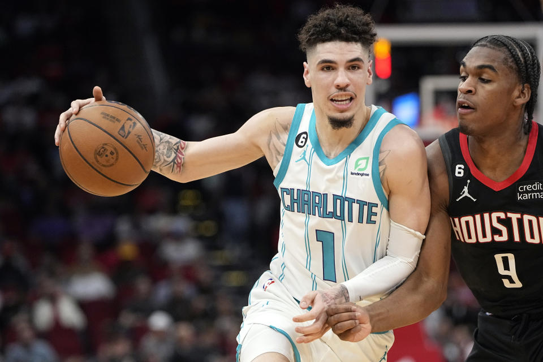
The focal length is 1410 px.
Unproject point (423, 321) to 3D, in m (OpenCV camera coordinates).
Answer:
(2.17, 2.01, 20.14)

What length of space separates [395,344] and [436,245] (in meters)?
6.02

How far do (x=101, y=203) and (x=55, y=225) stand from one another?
120 centimetres

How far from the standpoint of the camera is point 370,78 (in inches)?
284

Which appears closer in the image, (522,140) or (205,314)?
(522,140)

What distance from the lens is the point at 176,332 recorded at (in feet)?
63.3

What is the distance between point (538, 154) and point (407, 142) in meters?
0.70

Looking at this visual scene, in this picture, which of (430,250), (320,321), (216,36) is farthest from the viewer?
(216,36)

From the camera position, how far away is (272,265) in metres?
7.70

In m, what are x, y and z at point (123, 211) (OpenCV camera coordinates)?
(-2.57, 0.53, 24.42)

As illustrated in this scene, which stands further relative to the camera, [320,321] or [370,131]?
[370,131]

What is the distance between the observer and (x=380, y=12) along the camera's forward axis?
15578 mm

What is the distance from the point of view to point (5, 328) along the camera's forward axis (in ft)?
63.8

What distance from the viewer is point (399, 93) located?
1773 centimetres

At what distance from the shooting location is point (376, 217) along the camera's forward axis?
22.9ft

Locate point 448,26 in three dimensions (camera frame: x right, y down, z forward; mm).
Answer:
(2031, -1771, 16219)

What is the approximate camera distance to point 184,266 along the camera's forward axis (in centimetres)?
2241

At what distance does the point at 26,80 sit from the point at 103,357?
12061 millimetres

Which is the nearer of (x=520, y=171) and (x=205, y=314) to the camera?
(x=520, y=171)

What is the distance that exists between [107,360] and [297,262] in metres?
11.6

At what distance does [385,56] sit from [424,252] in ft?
31.3

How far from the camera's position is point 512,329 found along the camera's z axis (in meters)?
7.29

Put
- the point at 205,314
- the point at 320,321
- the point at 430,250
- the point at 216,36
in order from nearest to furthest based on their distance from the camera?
the point at 320,321
the point at 430,250
the point at 205,314
the point at 216,36
